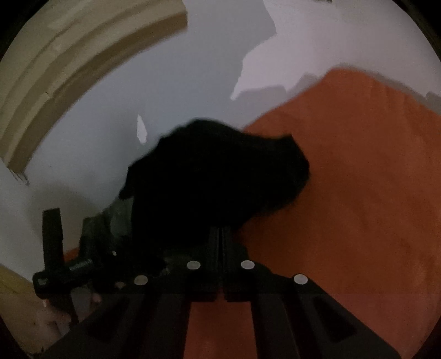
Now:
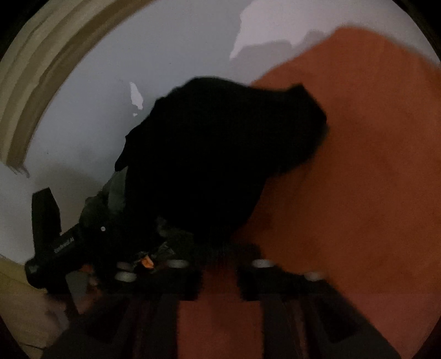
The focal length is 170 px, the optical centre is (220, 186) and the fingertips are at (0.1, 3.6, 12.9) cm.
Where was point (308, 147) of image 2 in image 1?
[292, 191]
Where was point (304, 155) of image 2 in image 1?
[288, 198]
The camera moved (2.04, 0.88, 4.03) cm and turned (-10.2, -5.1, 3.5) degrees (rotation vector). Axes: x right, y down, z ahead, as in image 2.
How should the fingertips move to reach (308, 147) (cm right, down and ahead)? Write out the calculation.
In image 1: (292, 191)
Lens distortion: too large to triangulate
Depth ≈ 19.6 cm
Right of the camera ≈ 11.5 cm
Down from the camera ≈ -5.1 cm
From the fingertips = (right, down, depth) − fingertips = (11.5, -5.1, 19.6) − (0.1, 3.6, 12.9) = (11.4, -8.7, 6.7) cm
Would the fingertips close on that exact spot? no
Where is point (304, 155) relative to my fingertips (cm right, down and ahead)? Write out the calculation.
In image 1: (288, 198)
Lens distortion: too large to triangulate
Depth ≈ 19.9 cm
Right of the camera ≈ 10.9 cm
Down from the camera ≈ -4.0 cm
From the fingertips = (right, down, depth) − fingertips = (10.9, -4.0, 19.9) − (0.1, 3.6, 12.9) = (10.8, -7.6, 7.0) cm
Would the fingertips close on that exact spot? no
